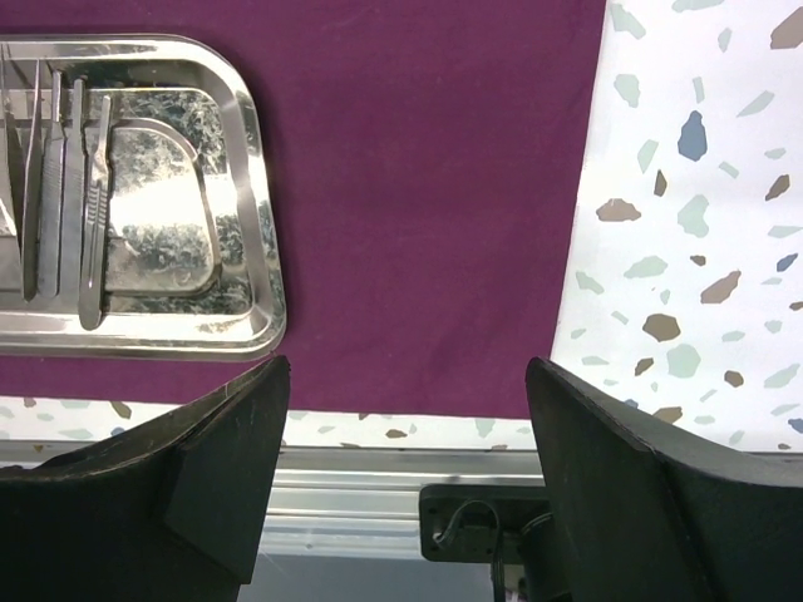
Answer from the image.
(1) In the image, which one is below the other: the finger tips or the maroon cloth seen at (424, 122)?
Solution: The finger tips
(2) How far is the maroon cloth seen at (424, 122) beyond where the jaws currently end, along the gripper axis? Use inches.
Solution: Approximately 4.8 inches
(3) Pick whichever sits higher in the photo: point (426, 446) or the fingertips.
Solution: The fingertips
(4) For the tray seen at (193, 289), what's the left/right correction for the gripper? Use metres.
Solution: Left: 0.119 metres
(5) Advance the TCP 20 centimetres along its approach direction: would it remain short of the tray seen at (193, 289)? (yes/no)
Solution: No
